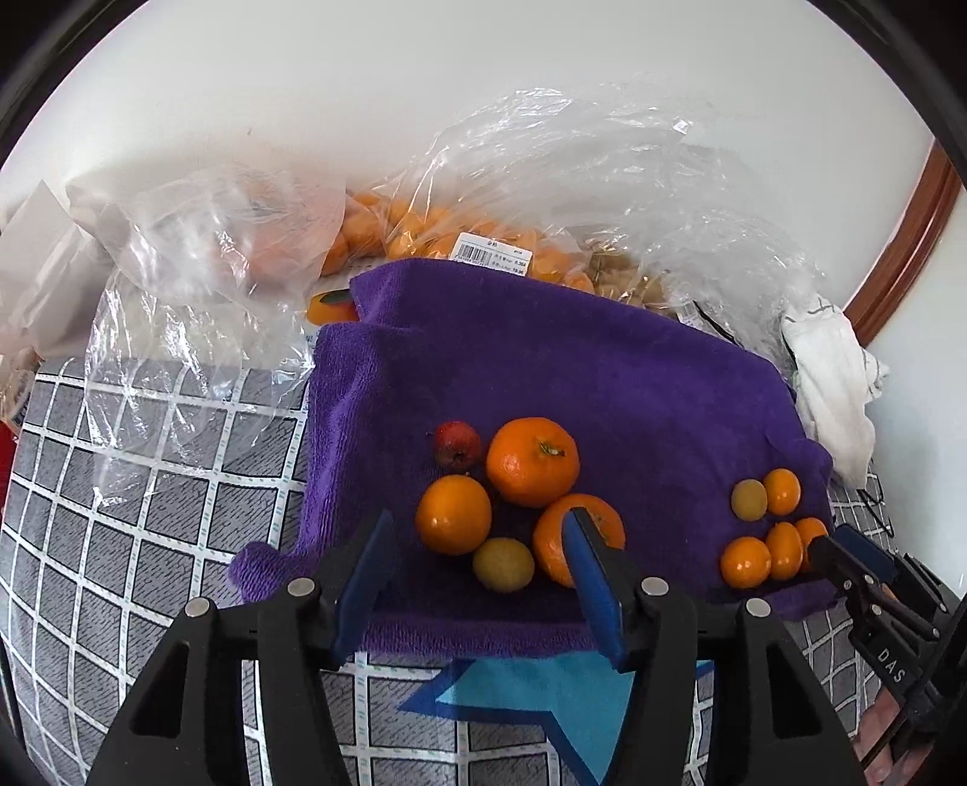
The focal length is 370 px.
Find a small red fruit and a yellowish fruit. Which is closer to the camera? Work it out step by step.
Small red fruit: at (458, 446), depth ≈ 17.0 cm
Yellowish fruit: at (503, 564), depth ≈ 14.1 cm
Depths: 14.1 < 17.0
Answer: yellowish fruit
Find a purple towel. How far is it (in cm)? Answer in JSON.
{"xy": [605, 375], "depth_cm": 24.3}
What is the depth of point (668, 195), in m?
0.264
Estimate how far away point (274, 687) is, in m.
0.044
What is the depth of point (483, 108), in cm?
20.8
